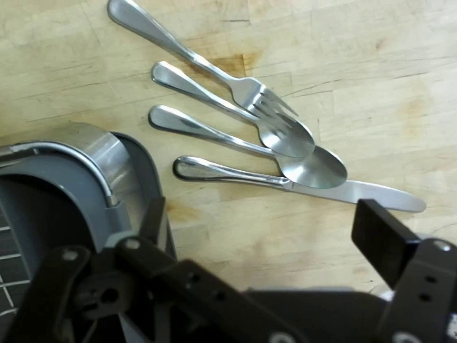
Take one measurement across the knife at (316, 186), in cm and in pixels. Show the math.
Actual size ≈ 24.9 cm
Opposite edges: (173, 166), (424, 201)
Apparent size = √((424 − 173)² + (201 − 166)²) = 253 px
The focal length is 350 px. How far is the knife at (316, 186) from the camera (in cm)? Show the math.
Distance = focal length × actual size / apparent size = 350 × 24.9 / 253 = 34.4 cm
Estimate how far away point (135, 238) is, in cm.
11.7
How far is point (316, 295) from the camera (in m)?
0.095
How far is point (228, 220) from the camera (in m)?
0.369
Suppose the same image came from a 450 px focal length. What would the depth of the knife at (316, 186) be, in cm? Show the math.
Distance = focal length × actual size / apparent size = 450 × 24.9 / 253 = 44.3 cm
